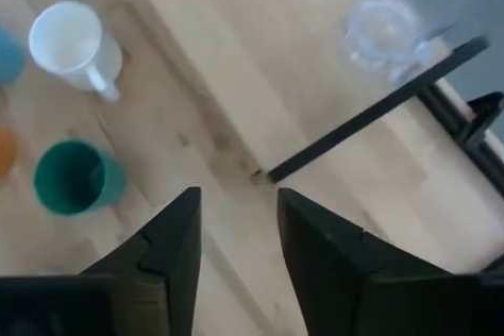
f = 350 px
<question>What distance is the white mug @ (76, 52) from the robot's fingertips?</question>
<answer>Approx. 40.0 centimeters.</answer>
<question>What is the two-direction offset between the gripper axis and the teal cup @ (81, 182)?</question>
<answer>17.7 centimeters to the left, 13.8 centimeters down.</answer>
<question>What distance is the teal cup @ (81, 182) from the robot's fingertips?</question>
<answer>Approx. 36.5 centimeters.</answer>
